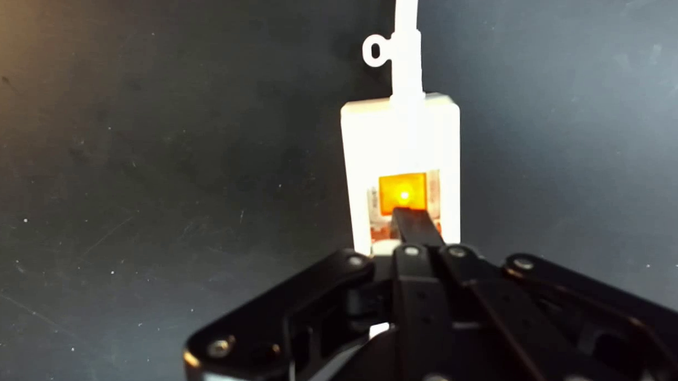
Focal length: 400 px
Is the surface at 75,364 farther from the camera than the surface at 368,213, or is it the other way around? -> surface at 75,364
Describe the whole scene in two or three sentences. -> A black mechanical gripper reaches in from the bottom of the view toward a white object with a glowing orange part. A white cord with a small loop leads away from the object at the top. The surface behind them is dark and dotted with small pale specks.
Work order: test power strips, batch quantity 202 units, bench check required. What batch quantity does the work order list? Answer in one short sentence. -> The work order lists a batch quantity of 202 units.
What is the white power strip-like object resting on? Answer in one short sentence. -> It is resting on a dark, flat surface.
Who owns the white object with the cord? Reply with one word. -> Unknown
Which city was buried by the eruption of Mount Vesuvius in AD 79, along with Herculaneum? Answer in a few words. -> Pompeii, in Italy
